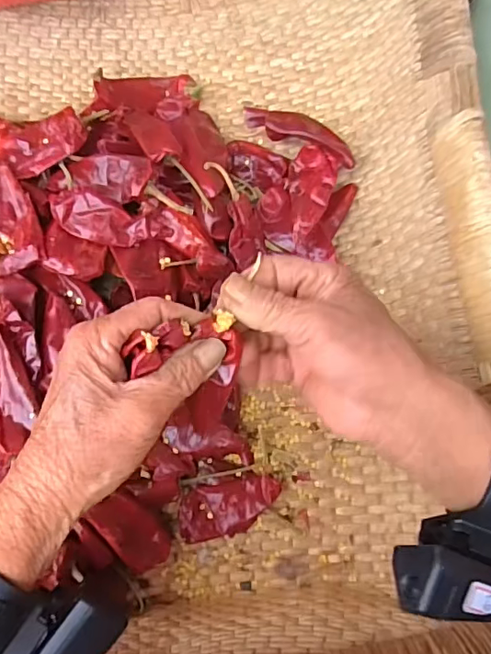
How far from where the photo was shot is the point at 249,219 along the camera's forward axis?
381 mm

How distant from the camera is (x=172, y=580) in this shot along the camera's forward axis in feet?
1.215

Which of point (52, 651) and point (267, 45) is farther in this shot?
point (267, 45)

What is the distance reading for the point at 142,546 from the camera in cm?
34.4

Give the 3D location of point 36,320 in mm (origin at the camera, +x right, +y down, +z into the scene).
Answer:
(-138, -5, 347)

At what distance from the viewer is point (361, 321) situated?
0.247m

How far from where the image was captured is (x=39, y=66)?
44.0 cm

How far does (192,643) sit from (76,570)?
8.3 cm

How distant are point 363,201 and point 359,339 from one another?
22.8cm

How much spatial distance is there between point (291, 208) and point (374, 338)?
190 millimetres

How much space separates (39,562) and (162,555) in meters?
0.131

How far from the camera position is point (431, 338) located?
1.257ft

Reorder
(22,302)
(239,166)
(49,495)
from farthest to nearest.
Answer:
(239,166)
(22,302)
(49,495)

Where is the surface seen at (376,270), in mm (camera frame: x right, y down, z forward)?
(106, -46, 424)

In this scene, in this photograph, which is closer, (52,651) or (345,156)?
(52,651)

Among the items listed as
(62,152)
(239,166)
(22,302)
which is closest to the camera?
(22,302)

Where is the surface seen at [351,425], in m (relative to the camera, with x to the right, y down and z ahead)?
(0.053, 0.049, 0.260)

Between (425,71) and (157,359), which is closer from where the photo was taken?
(157,359)

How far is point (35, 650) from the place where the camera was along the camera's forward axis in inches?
9.44

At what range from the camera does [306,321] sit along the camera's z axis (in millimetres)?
250

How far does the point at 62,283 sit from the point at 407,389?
0.247 meters

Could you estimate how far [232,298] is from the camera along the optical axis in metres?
0.267

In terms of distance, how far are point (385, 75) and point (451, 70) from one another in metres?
0.062
